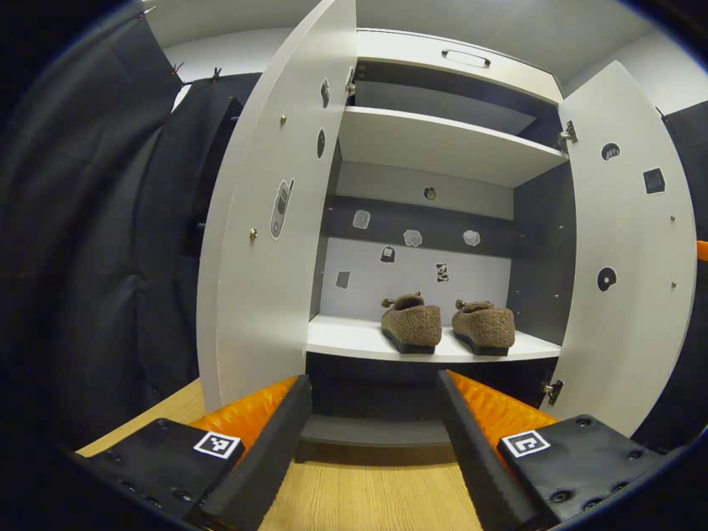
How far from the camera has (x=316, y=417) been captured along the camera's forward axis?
1.608 ft

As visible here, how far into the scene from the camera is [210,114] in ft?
2.756

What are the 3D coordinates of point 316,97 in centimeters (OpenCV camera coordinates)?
(-4.4, -20.4, 23.6)

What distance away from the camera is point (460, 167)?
60.8 centimetres

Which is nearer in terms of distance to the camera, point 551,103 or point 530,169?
point 551,103

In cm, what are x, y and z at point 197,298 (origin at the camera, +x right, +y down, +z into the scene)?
(-8.9, 2.2, 13.4)

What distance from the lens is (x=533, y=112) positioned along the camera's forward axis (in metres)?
0.446

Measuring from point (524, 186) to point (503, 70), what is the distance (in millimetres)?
374

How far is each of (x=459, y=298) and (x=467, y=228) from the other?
217mm

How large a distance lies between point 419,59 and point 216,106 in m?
0.894

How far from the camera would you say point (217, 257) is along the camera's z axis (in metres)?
0.134

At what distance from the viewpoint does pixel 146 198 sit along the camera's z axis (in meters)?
0.746

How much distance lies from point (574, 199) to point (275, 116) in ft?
1.864

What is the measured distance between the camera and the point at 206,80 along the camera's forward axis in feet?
2.744

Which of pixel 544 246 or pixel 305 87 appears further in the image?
pixel 544 246

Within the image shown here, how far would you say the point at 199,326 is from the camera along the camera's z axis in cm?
13.4

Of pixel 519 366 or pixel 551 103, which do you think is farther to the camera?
pixel 519 366

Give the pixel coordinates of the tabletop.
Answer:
[357, 496]
